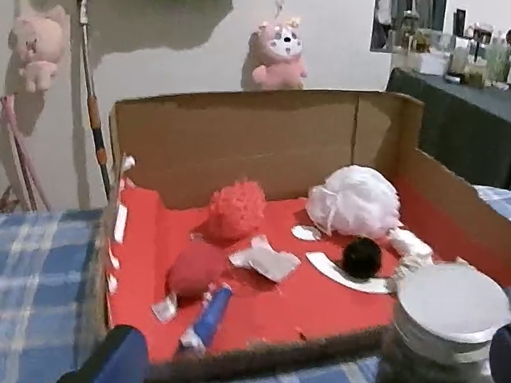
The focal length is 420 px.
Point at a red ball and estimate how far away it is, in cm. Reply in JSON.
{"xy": [193, 271], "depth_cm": 33.5}
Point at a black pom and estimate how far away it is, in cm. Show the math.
Location: (361, 257)
Endpoints: (361, 237), (361, 280)
Span in the image = 280 - 237 = 43 px
Actual span ≈ 4.2 cm
Depth = focal length × actual span / span in the image = 420 × 4.2 / 43 = 41.0 cm
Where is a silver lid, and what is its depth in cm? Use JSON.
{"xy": [446, 315], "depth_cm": 17.8}
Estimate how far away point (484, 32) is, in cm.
119.0
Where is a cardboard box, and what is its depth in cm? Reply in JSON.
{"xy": [473, 206], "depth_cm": 41.5}
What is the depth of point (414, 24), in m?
1.377
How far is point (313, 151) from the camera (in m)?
0.504
